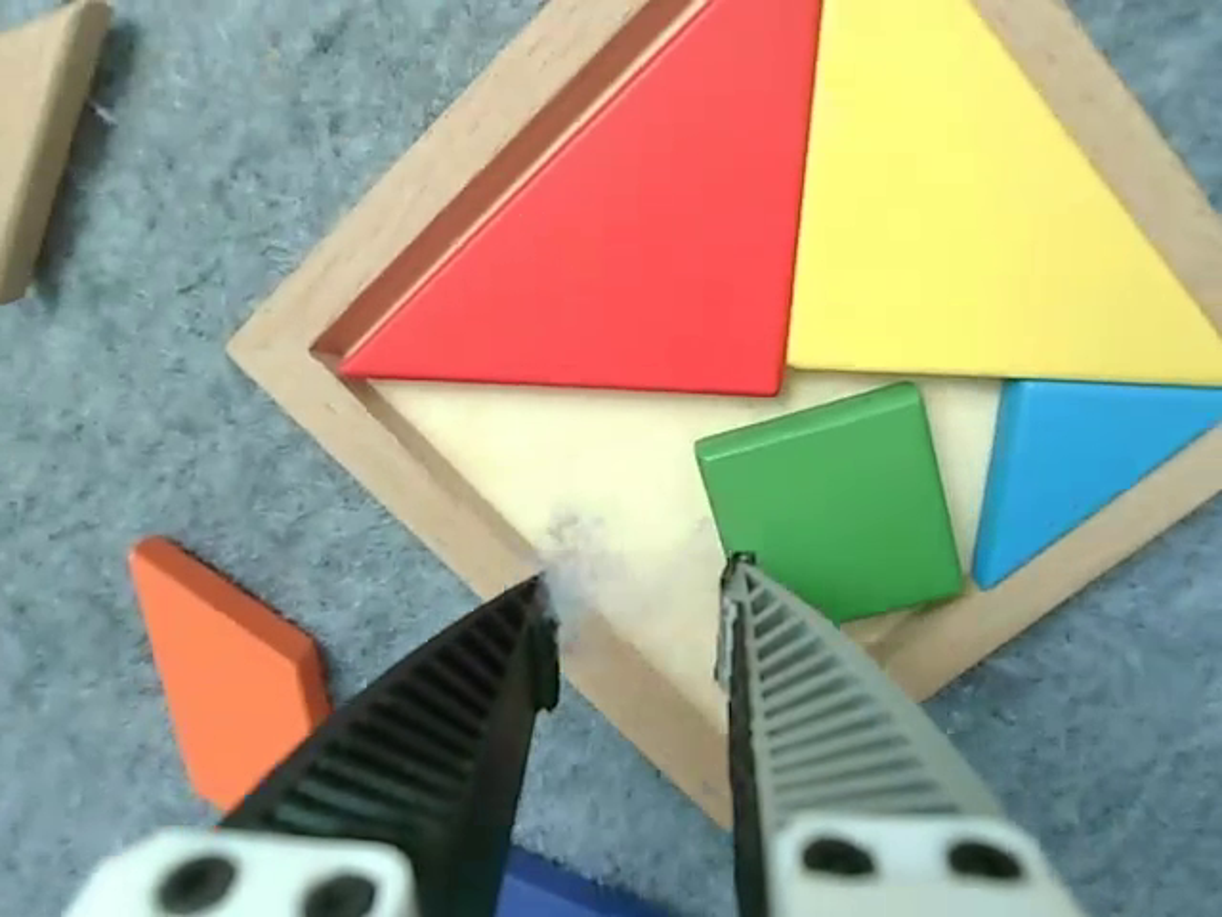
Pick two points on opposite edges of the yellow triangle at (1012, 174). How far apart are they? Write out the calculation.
Actual size ≈ 4.2 cm
Edges: (1004, 374), (1017, 67)
Size in the image = √((1017 - 1004)² + (374 - 67)²) = 307 px
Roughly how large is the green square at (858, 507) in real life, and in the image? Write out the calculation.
Actual size ≈ 3.5 cm
Edges: (723, 546), (940, 484)
Size in the image = √((940 - 723)² + (546 - 484)²) = 226 px
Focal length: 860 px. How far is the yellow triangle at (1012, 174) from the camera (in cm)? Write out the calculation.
Distance = focal length · actual size / size in the image = 860 · 4.2 / 307 = 11.8 cm
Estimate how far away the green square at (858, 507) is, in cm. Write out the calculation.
Distance = focal length · actual size / size in the image = 860 · 3.5 / 226 = 13.3 cm
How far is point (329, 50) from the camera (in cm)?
12.8
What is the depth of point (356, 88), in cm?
13.0
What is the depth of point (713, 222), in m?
0.123
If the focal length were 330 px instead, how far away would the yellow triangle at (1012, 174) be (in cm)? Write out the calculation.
Distance = focal length · actual size / size in the image = 330 · 4.2 / 307 = 4.5 cm
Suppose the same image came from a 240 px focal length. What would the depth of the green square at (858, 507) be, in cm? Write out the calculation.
Distance = focal length · actual size / size in the image = 240 · 3.5 / 226 = 3.7 cm
